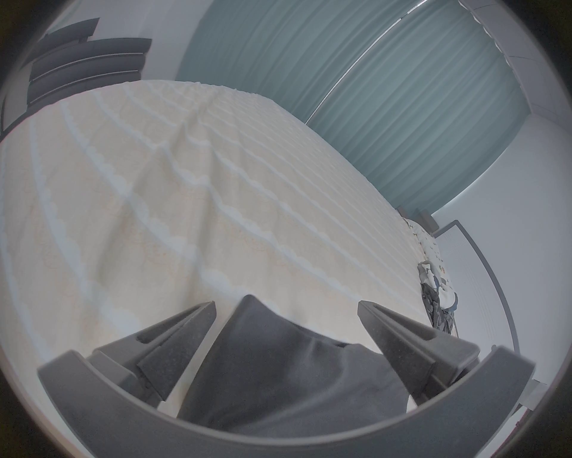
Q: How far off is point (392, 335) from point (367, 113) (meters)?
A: roughly 1.590 meters
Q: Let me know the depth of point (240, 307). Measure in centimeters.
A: roughly 12.2 centimeters
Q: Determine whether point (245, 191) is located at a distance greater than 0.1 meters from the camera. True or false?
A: true
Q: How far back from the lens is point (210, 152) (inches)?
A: roughly 8.2 inches
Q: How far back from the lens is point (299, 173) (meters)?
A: roughly 0.355 meters
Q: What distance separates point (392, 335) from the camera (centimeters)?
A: roughly 5.4 centimeters
